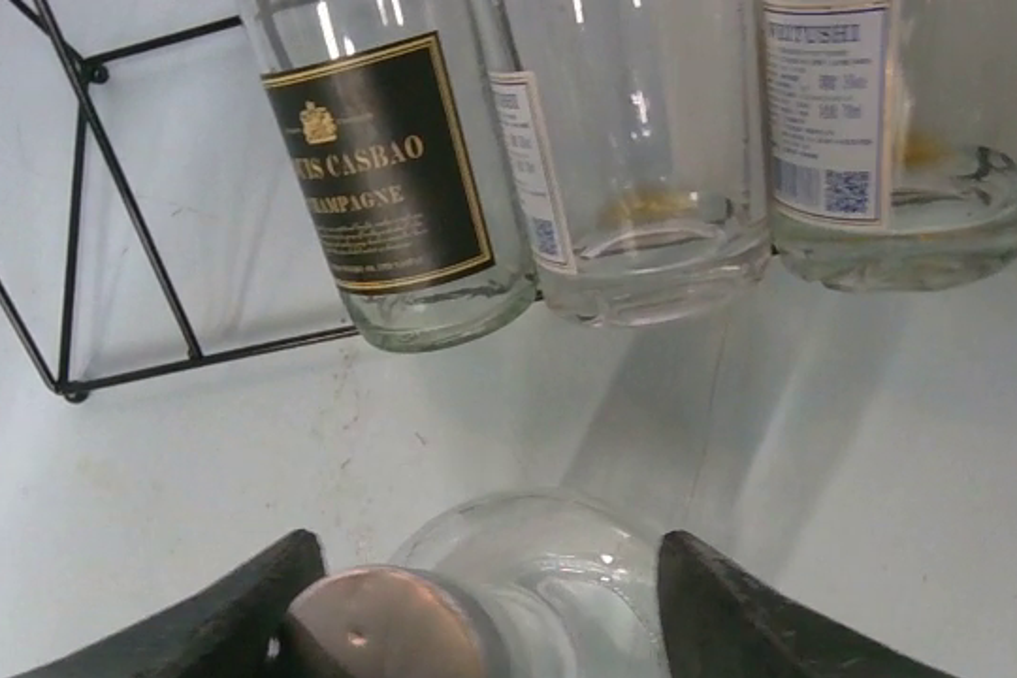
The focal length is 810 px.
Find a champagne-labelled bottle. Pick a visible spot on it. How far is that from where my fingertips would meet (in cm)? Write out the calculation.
Where the fingertips would meet: at (486, 550), depth ≈ 14.9 cm
Champagne-labelled bottle: at (375, 85), depth ≈ 26.2 cm
Forward = object depth − fingertip depth = 26.2 − 14.9 = 11.3 cm
Right of the fingertips ≈ -3.7 cm
Down from the fingertips ≈ -13.7 cm
Distance = √(forward² + right² + down²) = √(11.3² + (-3.7)² + (-13.7)²) = 18.1 cm
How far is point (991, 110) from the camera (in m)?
0.24
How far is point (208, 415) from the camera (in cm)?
39.5
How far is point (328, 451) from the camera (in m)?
0.37
